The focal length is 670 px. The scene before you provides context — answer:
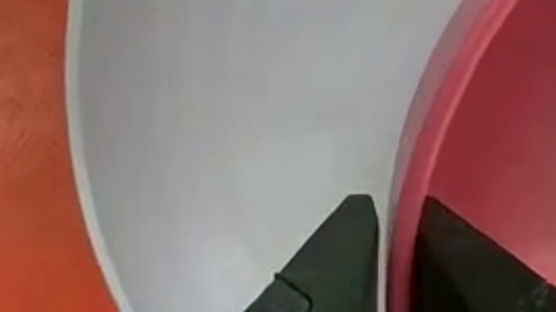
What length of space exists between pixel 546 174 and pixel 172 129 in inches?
3.24

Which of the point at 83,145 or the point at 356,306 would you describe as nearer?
the point at 356,306

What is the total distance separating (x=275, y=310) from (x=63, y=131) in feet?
0.400

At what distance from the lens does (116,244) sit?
149 mm

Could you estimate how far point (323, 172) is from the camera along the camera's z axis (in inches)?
6.79

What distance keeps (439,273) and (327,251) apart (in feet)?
0.046

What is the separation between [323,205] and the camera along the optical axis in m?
0.175

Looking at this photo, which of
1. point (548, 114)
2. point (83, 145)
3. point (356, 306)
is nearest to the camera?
point (356, 306)

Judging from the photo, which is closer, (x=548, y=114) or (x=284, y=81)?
(x=548, y=114)

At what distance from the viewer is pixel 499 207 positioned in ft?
0.395

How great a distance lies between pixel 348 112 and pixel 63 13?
2.92 inches

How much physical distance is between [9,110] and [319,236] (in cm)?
11.4

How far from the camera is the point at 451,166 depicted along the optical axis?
0.111m

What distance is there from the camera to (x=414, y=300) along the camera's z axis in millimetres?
96

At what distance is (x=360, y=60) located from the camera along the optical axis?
16.6cm

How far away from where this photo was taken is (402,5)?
6.35 inches

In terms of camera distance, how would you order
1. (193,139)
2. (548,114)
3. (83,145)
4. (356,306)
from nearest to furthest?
(356,306), (548,114), (83,145), (193,139)

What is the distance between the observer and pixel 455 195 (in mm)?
114

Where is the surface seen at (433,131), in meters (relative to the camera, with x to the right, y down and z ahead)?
(0.020, -0.003, 0.086)

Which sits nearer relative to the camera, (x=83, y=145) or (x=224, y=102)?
(x=83, y=145)

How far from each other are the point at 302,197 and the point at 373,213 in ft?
0.246

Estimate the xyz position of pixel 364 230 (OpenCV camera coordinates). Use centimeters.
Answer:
(1.2, 1.0, 9.1)

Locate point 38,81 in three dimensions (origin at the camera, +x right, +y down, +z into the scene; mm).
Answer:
(-59, -19, 172)
